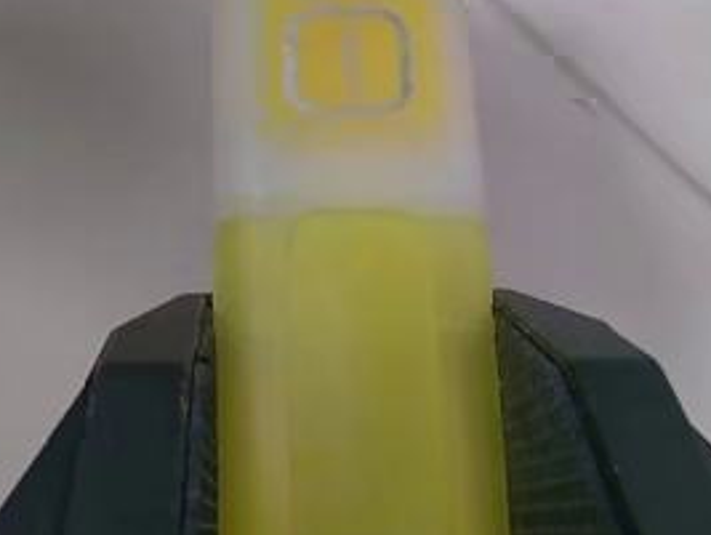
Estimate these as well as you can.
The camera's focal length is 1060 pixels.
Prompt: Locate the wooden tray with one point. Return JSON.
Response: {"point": null}

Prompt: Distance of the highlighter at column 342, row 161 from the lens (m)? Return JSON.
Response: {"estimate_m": 0.095}

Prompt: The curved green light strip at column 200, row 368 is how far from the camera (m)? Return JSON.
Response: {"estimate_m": null}

